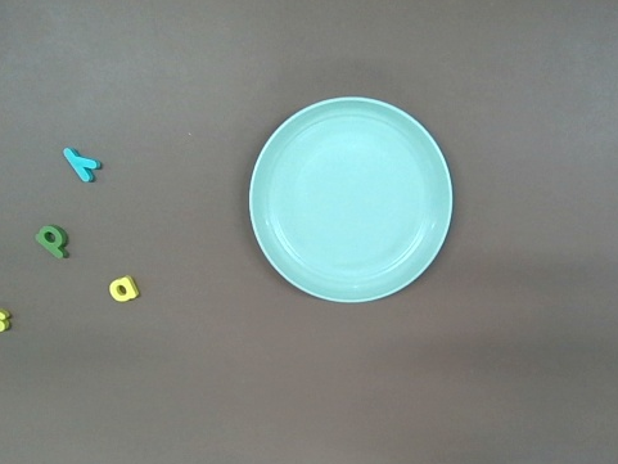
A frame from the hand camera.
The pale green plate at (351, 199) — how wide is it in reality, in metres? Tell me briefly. The real-world width of the pale green plate at (351, 199) is close to 0.199 metres.
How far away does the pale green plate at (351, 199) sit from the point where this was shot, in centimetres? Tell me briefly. The pale green plate at (351, 199) is at a depth of 50.5 centimetres.
